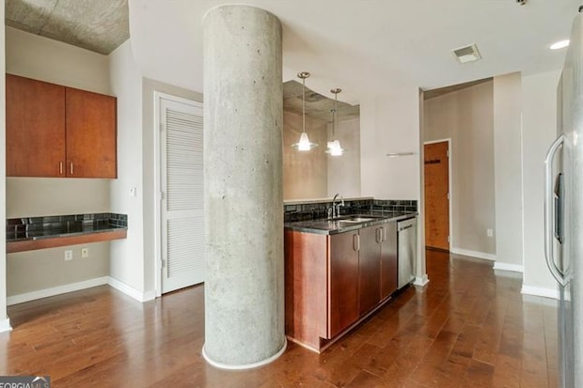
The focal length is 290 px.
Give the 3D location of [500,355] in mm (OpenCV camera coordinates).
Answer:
(1505, 1164, 2073)

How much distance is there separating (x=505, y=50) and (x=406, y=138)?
1.35m

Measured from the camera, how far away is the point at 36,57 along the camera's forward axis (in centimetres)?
327

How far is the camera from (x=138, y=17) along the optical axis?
2.11m

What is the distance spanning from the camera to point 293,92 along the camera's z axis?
4.69m

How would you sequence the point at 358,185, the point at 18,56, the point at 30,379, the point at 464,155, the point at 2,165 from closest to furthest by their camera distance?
1. the point at 30,379
2. the point at 2,165
3. the point at 18,56
4. the point at 464,155
5. the point at 358,185

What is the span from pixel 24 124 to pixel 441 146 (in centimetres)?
604

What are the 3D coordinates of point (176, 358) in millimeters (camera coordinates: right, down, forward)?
(-833, 1192, 2094)

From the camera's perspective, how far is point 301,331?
2.28 metres

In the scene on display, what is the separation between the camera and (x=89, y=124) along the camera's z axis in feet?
11.3

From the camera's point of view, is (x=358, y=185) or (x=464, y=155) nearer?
(x=464, y=155)

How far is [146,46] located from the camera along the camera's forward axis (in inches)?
100

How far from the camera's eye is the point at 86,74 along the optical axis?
11.9 ft

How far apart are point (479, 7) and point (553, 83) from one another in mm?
1959

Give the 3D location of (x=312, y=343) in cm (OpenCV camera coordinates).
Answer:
(16, 114, 221)

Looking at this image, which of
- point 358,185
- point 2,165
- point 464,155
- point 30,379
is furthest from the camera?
point 358,185

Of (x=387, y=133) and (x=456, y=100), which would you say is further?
(x=456, y=100)

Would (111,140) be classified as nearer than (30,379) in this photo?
No

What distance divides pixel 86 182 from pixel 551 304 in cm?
548

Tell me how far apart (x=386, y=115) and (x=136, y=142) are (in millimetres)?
3161

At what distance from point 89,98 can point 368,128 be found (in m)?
3.56

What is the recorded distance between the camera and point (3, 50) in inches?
101

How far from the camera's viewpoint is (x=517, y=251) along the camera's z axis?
4157 millimetres
